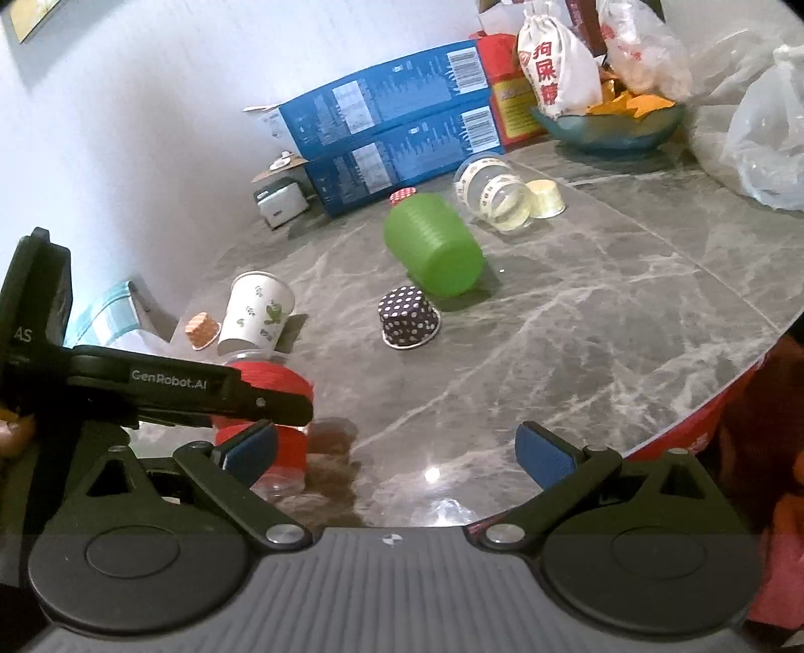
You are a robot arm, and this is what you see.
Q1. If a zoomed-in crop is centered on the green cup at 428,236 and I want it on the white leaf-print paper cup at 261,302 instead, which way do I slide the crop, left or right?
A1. Left.

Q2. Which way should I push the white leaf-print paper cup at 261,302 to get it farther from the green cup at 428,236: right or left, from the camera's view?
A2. Left.

